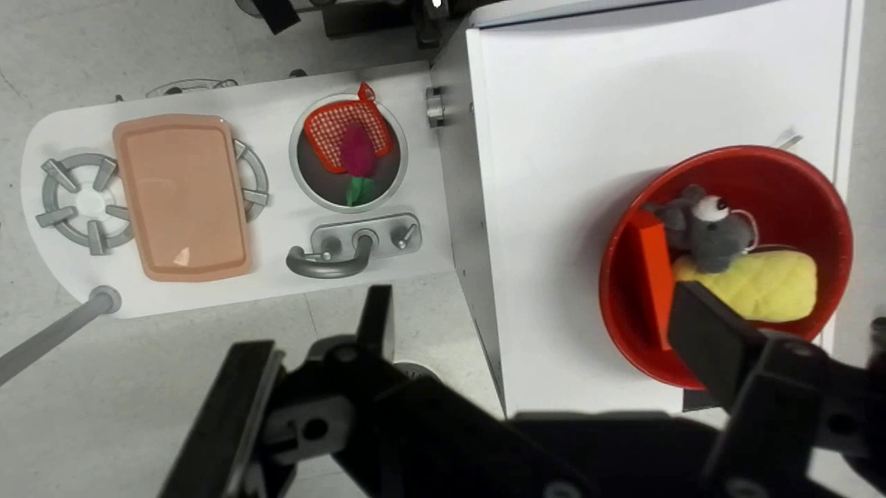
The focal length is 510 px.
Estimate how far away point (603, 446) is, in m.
0.088
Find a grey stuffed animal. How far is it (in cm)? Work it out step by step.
Pixel: (706, 230)
Opposite edges: (671, 200), (734, 257)
Size in the image = √((734 - 671)² + (257 - 200)²) = 85 px
True size ≈ 5.1 cm
Distance = focal length · true size / size in the image = 510 · 5.1 / 85 = 30.6 cm
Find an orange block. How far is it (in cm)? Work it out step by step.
Pixel: (644, 230)
Opposite edges: (637, 283), (672, 275)
Size in the image = √((672 - 637)² + (283 - 275)²) = 36 px
True size ≈ 2.1 cm
Distance = focal length · true size / size in the image = 510 · 2.1 / 36 = 29.8 cm
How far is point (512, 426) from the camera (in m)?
0.086
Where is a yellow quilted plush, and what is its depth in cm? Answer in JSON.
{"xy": [767, 284], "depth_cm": 31.2}
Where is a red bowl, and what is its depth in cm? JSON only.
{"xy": [767, 182], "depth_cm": 32.2}
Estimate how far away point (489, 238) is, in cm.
35.6
